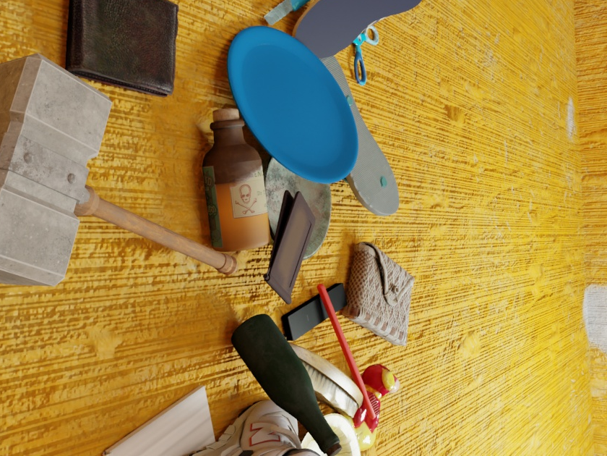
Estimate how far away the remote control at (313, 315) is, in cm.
92.6
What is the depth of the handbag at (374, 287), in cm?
106.3
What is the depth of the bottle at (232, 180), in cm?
74.8
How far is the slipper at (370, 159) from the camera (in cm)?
99.1
